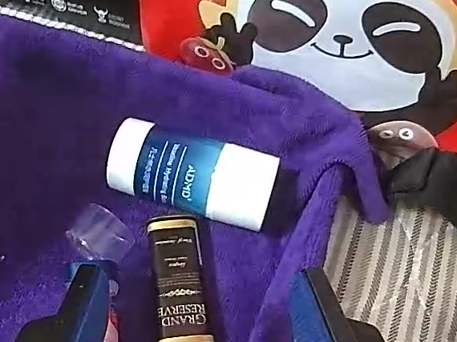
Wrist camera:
If you pan a magnifier downward starting at the photo's top edge, which of the black lighter or the blue-and-white tube does it pass over first?
the blue-and-white tube

If the image is revealed gradually from the bottom up, which of the blue-and-white tube or the black lighter appears last?
the blue-and-white tube

